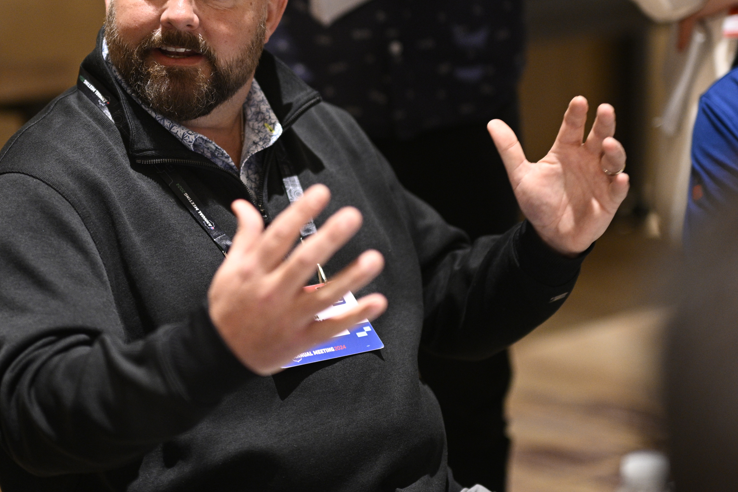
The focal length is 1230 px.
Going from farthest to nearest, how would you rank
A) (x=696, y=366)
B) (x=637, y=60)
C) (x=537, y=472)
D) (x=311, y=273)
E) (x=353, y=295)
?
1. (x=637, y=60)
2. (x=537, y=472)
3. (x=353, y=295)
4. (x=311, y=273)
5. (x=696, y=366)

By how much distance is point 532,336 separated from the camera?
4.78 metres

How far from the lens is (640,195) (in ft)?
21.3

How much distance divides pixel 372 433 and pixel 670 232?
0.90m

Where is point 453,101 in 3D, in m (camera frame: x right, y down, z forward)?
(0.17, -0.30, 2.54)

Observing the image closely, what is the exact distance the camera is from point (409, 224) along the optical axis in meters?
2.01

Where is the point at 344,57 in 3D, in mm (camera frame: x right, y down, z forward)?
(-51, -387, 2505)

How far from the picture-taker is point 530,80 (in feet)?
20.3

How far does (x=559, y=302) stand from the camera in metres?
1.87

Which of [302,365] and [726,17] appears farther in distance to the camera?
[726,17]

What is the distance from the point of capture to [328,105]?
2.02m

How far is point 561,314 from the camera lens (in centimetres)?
505

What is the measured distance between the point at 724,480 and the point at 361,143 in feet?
4.46

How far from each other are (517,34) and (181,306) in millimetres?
1293

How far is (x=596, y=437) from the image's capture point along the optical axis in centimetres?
384

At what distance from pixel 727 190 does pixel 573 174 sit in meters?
0.49

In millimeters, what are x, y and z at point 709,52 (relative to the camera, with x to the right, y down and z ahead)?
(687, -390, 2497)

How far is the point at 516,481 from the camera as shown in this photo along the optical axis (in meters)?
3.49

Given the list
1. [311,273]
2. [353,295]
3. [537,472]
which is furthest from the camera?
[537,472]

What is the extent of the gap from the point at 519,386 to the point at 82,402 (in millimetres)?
3077

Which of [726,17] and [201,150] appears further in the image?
[726,17]

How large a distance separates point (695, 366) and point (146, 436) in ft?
2.43

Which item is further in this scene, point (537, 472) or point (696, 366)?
point (537, 472)
